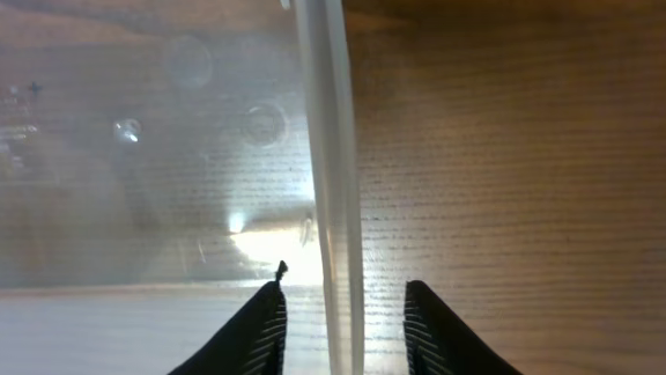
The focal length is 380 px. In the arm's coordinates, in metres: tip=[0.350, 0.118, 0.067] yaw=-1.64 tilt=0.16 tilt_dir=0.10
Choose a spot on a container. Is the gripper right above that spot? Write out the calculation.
Container: pixel (168, 169)
Going straight down, the gripper lands at: (348, 204)
Error right in the image ≈ -0.081 m
Error up in the image ≈ 0.016 m
Image right, in the arm's axes = (cos(yaw), sin(yaw)) = (cos(-1.64), sin(-1.64)) = (-0.069, -0.998)
Image up, in the arm's axes = (-sin(yaw), cos(yaw)) = (0.998, -0.069)
Move = error right × image right + error up × image up = -0.081 × (-0.069, -0.998) + 0.016 × (0.998, -0.069) = (0.022, 0.080) m
Target = tip + move = (0.350, 0.118) + (0.022, 0.080) = (0.372, 0.198) m
Length of the move = √(0.022² + 0.080²) = 0.083 m
Lined up (within 0.02 m)? 0.083 ≥ 0.02, so no
